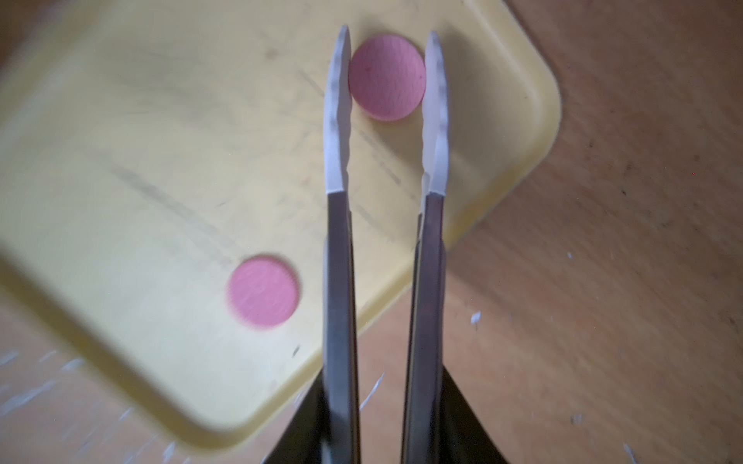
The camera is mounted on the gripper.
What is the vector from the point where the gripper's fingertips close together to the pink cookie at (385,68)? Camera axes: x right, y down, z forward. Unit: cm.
[0.5, -13.4, 4.9]
